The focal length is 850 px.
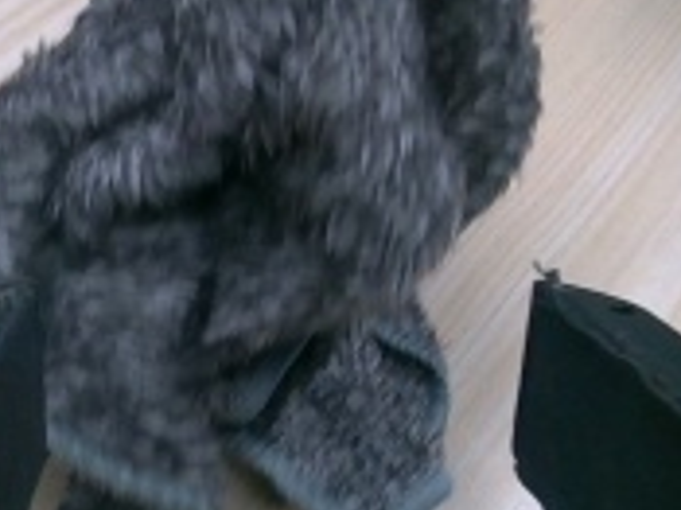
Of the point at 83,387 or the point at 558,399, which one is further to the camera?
the point at 83,387

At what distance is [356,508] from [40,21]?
0.556 ft

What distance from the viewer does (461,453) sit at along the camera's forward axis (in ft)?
0.612

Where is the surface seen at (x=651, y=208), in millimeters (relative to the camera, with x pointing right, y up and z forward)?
(81, 12, 239)

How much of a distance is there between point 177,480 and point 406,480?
0.048 metres

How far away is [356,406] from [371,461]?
11 mm

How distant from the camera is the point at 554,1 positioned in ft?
0.939

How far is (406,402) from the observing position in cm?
17.2

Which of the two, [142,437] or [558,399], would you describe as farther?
[142,437]

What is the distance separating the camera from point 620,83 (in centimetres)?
26.8

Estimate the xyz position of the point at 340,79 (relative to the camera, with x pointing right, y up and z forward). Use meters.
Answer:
(-0.001, 0.024, 0.121)

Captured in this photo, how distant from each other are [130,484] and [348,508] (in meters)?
0.047

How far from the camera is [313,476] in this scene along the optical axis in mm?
162

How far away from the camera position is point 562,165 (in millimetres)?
243

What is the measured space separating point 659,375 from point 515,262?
0.448 feet

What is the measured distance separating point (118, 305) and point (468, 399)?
0.308ft

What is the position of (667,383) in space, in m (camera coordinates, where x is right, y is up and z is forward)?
(0.030, -0.012, 0.083)

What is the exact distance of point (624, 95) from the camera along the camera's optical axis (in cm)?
26.5

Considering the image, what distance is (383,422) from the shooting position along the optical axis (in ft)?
0.554

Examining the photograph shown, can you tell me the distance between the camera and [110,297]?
0.129 meters
